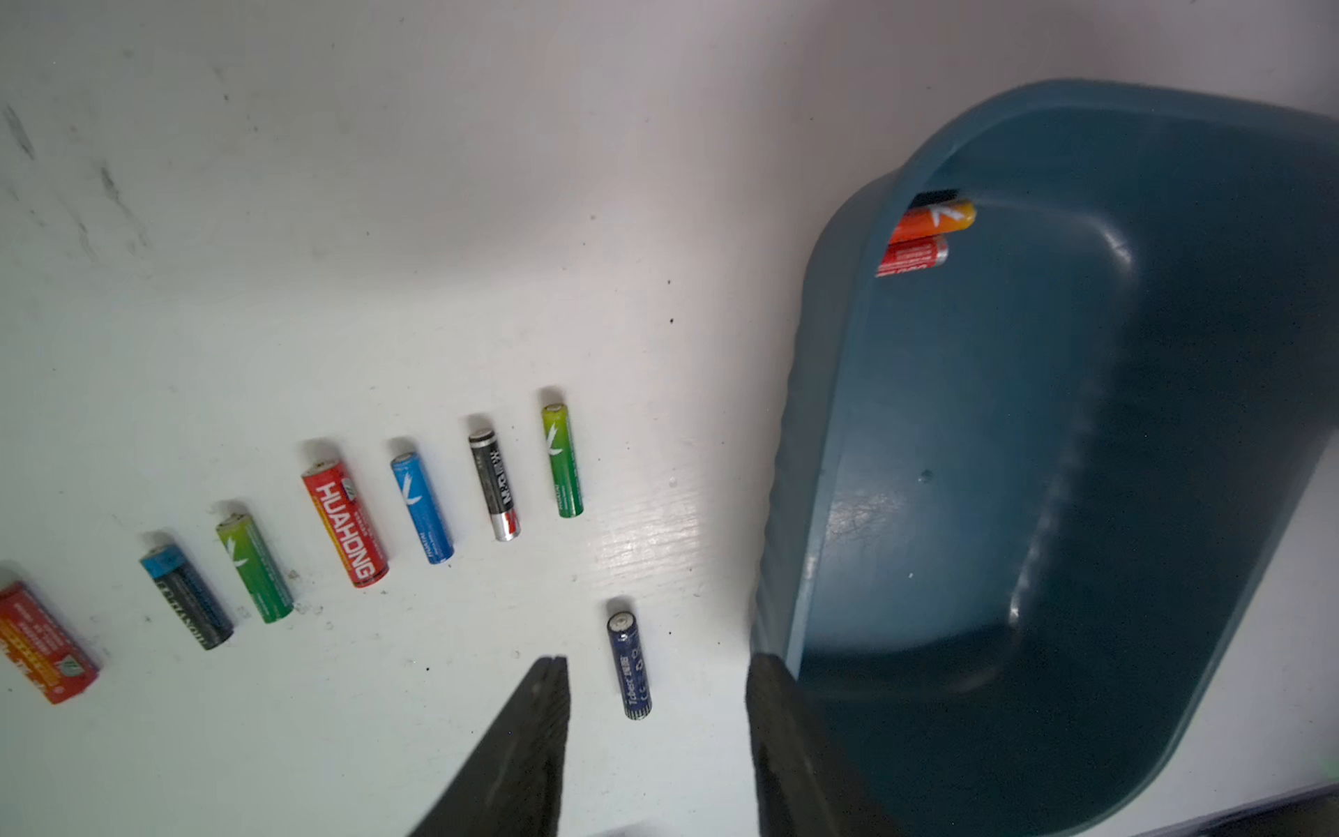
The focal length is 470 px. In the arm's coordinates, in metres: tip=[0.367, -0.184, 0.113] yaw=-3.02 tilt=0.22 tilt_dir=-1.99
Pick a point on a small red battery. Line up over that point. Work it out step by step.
Small red battery: at (328, 480)
Spot straight below the gripper: (636, 467)
Gap right in the picture ≈ -0.114 m
Gap up in the picture ≈ 0.005 m (as if seen from straight overhead; perspective puts the point's pixel below the landing spot)
Picture right, in the arm's axes = (cos(yaw), sin(yaw)) = (cos(-3.02), sin(-3.02)) = (-0.993, -0.121)
Picture up, in the arm's axes = (-sin(yaw), cos(yaw)) = (0.121, -0.993)
Move = gap right * picture right + gap up * picture up = -0.114 * (-0.993, -0.121) + 0.005 * (0.121, -0.993) = (0.114, 0.009) m
Target = tip + move = (0.367, -0.184) + (0.114, 0.009) = (0.481, -0.175) m
Distance to move = sqrt(0.114^2 + 0.009^2) = 0.114 m
Lined up before moving (within 0.02 m)? 0.114 >= 0.02, so no
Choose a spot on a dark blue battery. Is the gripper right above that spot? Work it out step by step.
Dark blue battery: at (630, 664)
Spot straight below the gripper: (636, 467)
Gap right in the picture ≈ -0.005 m
Gap up in the picture ≈ -0.084 m
Picture right, in the arm's axes = (cos(yaw), sin(yaw)) = (cos(-3.02), sin(-3.02)) = (-0.993, -0.121)
Picture up, in the arm's axes = (-sin(yaw), cos(yaw)) = (0.121, -0.993)
Move = gap right * picture right + gap up * picture up = -0.005 * (-0.993, -0.121) + (-0.084) * (0.121, -0.993) = (-0.005, 0.084) m
Target = tip + move = (0.367, -0.184) + (-0.005, 0.084) = (0.362, -0.100) m
Distance to move = sqrt((-0.005)^2 + 0.084^2) = 0.084 m
Lined up (within 0.02 m)? 0.084 >= 0.02, so no
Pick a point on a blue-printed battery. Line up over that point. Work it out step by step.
Blue-printed battery: at (406, 466)
Spot straight below the gripper: (636, 467)
Gap right in the picture ≈ -0.087 m
Gap up in the picture ≈ 0.008 m
Picture right, in the arm's axes = (cos(yaw), sin(yaw)) = (cos(-3.02), sin(-3.02)) = (-0.993, -0.121)
Picture up, in the arm's axes = (-sin(yaw), cos(yaw)) = (0.121, -0.993)
Move = gap right * picture right + gap up * picture up = -0.087 * (-0.993, -0.121) + 0.008 * (0.121, -0.993) = (0.087, 0.003) m
Target = tip + move = (0.367, -0.184) + (0.087, 0.003) = (0.454, -0.181) m
Distance to move = sqrt(0.087^2 + 0.003^2) = 0.087 m
Lined up before moving (within 0.02 m)? 0.087 >= 0.02, so no
